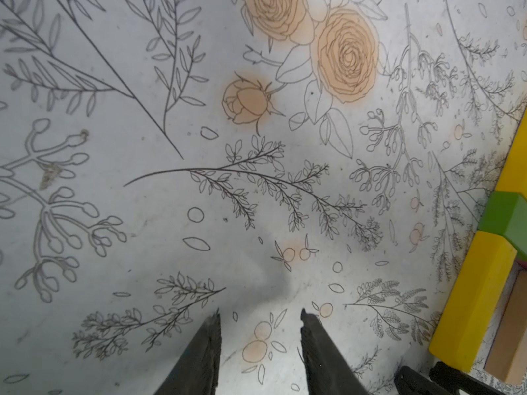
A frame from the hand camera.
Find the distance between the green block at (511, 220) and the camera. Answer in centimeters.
15 centimeters.

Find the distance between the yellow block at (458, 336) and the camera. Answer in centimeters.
15 centimeters.

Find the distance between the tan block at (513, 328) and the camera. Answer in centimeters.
19 centimeters.

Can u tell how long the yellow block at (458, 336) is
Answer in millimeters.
I make the yellow block at (458, 336) about 89 millimeters.

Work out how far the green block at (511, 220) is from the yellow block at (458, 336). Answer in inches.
Best guess: 3 inches.

